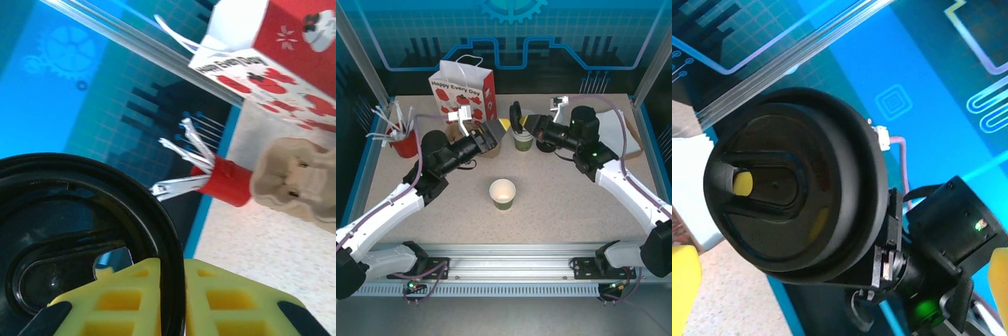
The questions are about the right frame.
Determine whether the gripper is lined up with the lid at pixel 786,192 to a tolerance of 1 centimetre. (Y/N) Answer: N.
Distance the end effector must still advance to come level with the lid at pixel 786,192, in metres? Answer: 0.04
